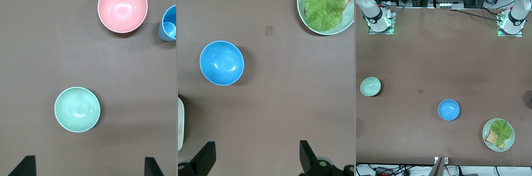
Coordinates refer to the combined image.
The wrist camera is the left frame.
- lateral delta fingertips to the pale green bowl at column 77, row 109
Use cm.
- Left: 6.9 centimetres.
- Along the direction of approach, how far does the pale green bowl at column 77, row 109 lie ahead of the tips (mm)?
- 424 millimetres.
